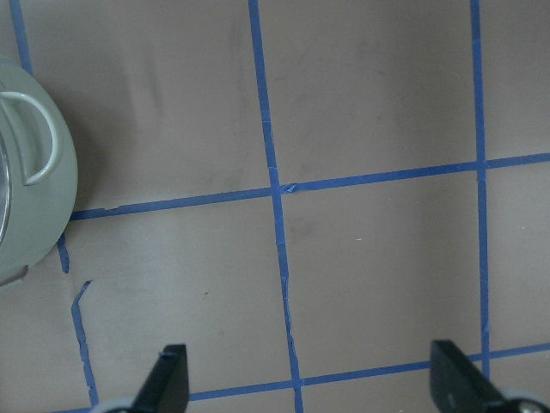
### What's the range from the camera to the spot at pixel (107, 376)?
47.1 cm

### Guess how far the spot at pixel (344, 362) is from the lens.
48.5 cm

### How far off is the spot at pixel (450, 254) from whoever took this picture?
46.9 cm

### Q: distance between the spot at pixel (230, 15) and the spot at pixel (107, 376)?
43.1 cm

